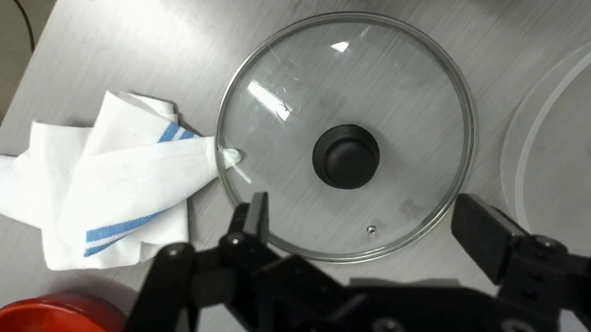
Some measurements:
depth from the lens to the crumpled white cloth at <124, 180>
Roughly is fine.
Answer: 30 cm
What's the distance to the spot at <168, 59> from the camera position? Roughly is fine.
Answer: 31 cm
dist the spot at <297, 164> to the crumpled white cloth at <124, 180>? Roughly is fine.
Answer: 16 cm
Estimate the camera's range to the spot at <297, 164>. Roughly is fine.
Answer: 34 cm
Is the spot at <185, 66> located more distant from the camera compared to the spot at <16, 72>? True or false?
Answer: False
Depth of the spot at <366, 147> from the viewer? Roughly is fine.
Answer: 28 cm
